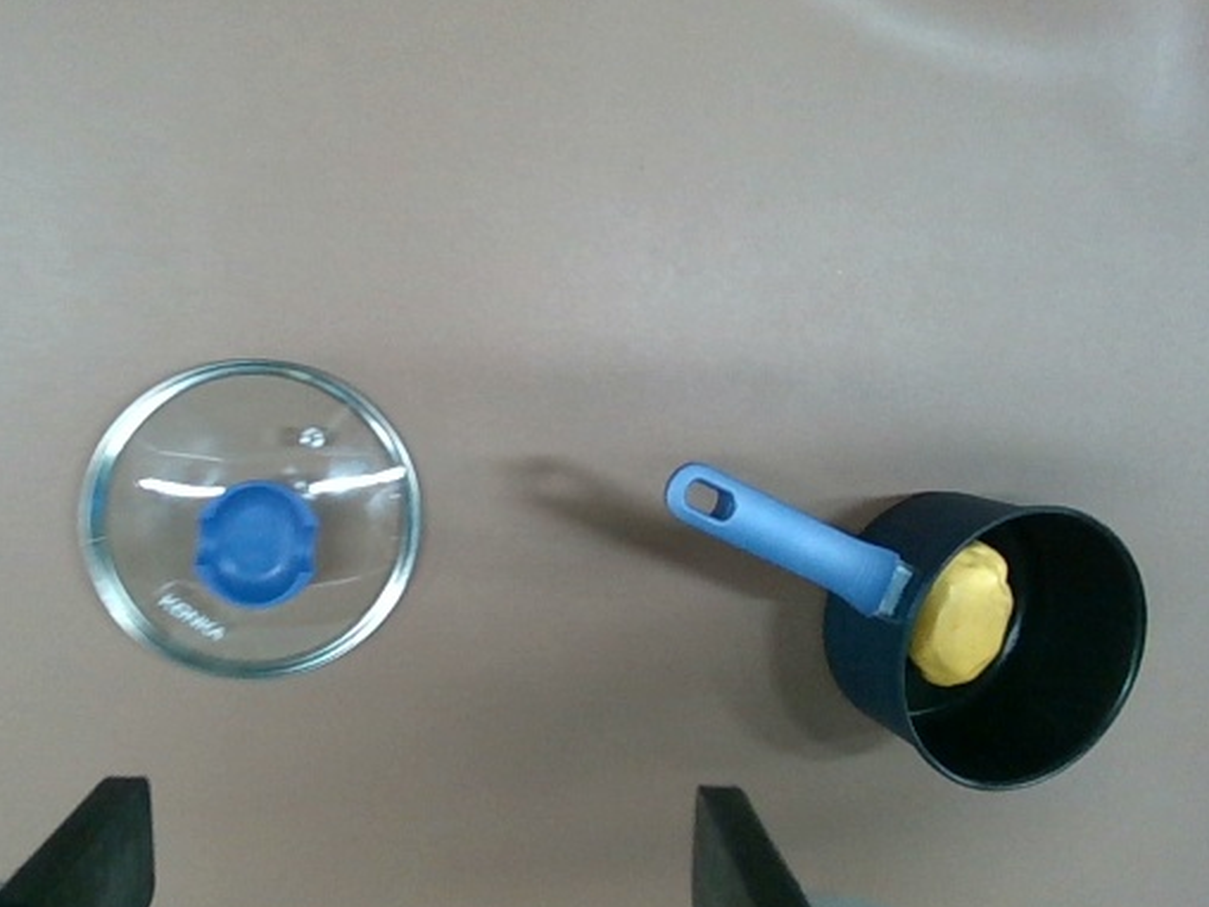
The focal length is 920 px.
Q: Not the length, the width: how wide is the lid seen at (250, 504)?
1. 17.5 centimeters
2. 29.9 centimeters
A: 1
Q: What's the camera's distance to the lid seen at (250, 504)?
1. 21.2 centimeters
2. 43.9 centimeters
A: 2
